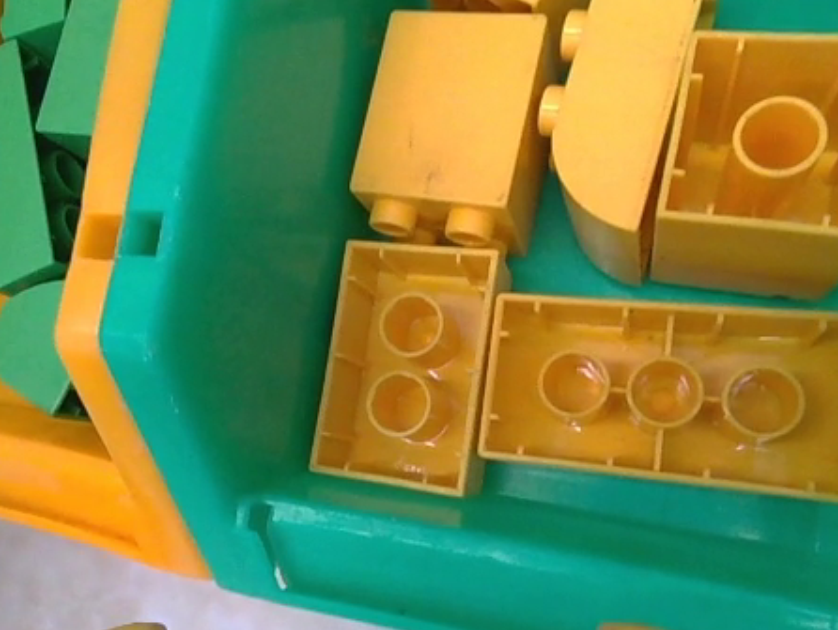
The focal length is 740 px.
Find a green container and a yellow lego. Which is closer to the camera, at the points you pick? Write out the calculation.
Green container: at (241, 209), depth ≈ 11.7 cm
Yellow lego: at (450, 157), depth ≈ 14.0 cm
Comparison: 11.7 < 14.0
Closer to the camera: green container
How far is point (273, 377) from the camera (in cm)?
13.3
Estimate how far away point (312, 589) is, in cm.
13.6
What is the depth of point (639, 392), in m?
0.134
